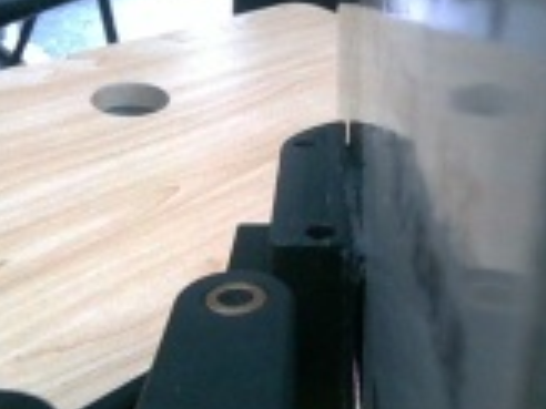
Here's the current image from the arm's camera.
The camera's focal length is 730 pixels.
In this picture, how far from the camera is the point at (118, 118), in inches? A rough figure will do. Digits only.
18

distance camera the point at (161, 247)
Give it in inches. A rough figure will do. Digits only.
14

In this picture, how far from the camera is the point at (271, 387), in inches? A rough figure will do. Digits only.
3

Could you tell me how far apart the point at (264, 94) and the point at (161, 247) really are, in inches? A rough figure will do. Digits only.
7

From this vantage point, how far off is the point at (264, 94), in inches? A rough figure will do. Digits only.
20

